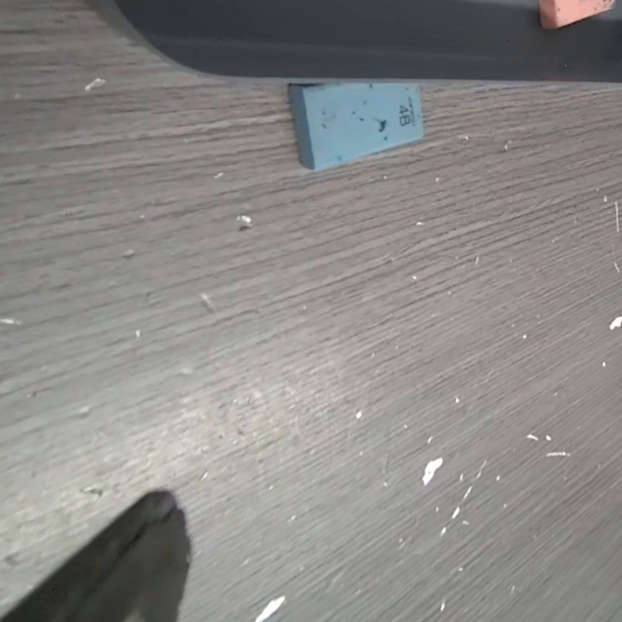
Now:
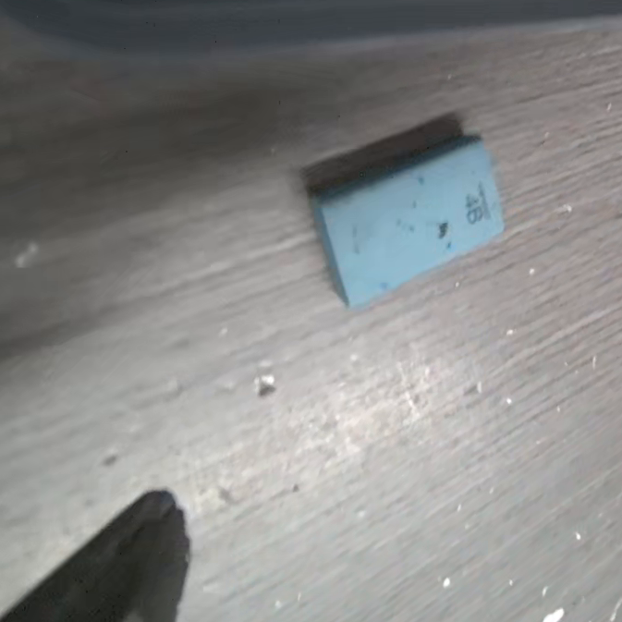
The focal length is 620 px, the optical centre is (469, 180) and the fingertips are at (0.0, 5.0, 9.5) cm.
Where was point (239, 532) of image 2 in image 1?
[215, 336]
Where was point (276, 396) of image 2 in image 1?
[251, 233]
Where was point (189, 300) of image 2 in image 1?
[199, 145]
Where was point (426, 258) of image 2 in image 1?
[370, 144]
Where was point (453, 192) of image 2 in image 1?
[391, 100]
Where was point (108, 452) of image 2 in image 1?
[130, 249]
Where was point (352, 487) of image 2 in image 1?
[297, 319]
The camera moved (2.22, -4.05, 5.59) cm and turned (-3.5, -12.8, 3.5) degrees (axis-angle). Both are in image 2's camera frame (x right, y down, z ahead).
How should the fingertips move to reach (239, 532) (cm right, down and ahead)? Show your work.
Match in image 1: (215, 336)
Lens distortion: small
Without the rotation = (215, 336) rotated by (3.5, 12.8, -3.5) degrees = (376, 298)
Disparity in y = 298 − 532 = -234 px
Pixels from centre = 298 − 180 = 118 px
Depth = (focal length × move down − pixels from centre × move ahead) / disparity = (620 × (-4.05) − 118 × 5.59) / (-234) = (-2511 − 659.62) / (-234) = -3170.62 / (-234) = 13.5 cm
Right of the camera ≈ -5.0 cm
Down from the camera ≈ 7.2 cm
Offset = (right, down, depth) − fingertips = (-5.0, 7.2, 13.5) − (0.0, 5.0, 9.5) = (-5.0, 2.2, 4.0) cm
Would closing now pinch that exact spot? no
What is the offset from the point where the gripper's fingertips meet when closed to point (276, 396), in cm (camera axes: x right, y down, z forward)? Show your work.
Match in image 1: (251, 233)
Lens distortion: small
Without the rotation = (251, 233) rotated by (3.5, 12.8, -3.5) degrees = (400, 202)
Disparity in y = 202 − 396 = -194 px
Pixels from centre = 202 − 180 = 22 px
Depth = (focal length × move down − pixels from centre × move ahead) / disparity = (620 × (-4.05) − 22 × 5.59) / (-194) = (-2511 − 122.98) / (-194) = -2633.98 / (-194) = 13.6 cm
Right of the camera ≈ -4.3 cm
Down from the camera ≈ 4.4 cm
Offset = (right, down, depth) − fingertips = (-4.3, 4.4, 13.6) − (0.0, 5.0, 9.5) = (-4.3, -0.6, 4.1) cm
Would closing now pinch that exact spot? no
